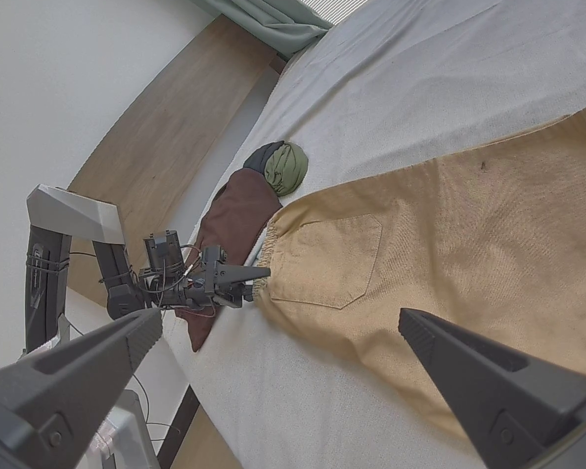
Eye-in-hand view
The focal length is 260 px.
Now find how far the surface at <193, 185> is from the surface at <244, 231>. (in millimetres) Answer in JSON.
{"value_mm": 591}
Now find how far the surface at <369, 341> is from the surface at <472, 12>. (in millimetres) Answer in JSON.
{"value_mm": 561}
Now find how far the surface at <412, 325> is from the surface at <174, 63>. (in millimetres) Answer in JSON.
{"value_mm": 1277}
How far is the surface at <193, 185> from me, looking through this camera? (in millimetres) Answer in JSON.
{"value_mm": 1001}
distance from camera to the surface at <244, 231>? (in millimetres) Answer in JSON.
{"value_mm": 536}
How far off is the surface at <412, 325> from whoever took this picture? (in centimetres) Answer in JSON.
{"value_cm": 9.4}
